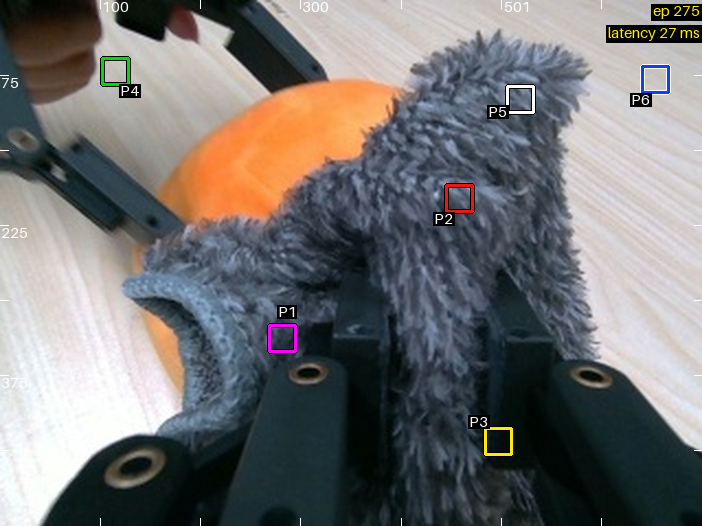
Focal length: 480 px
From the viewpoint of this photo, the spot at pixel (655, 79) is 330 mm away.
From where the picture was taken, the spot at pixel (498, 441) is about 74 mm away.
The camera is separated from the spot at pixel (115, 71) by 321 mm.
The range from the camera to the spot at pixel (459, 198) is 79 mm.
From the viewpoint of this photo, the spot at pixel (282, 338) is 94 mm away.
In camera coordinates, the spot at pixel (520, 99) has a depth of 81 mm.
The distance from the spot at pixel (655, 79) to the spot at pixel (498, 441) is 359 mm.
